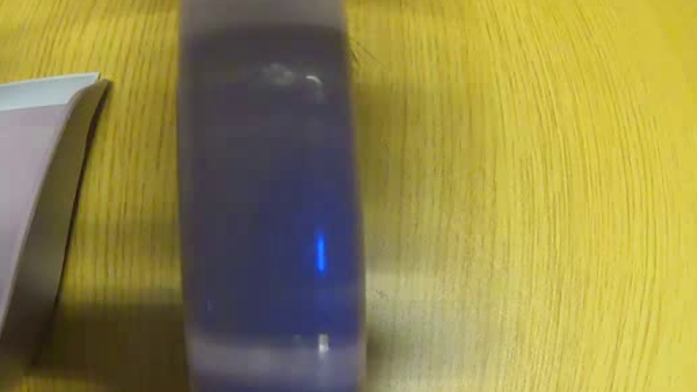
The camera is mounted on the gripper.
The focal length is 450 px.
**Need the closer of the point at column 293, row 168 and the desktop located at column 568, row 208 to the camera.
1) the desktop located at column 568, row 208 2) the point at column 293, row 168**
2

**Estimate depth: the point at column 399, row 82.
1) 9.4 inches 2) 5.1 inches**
2

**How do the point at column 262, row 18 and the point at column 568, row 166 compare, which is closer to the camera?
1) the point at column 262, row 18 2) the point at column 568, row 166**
1

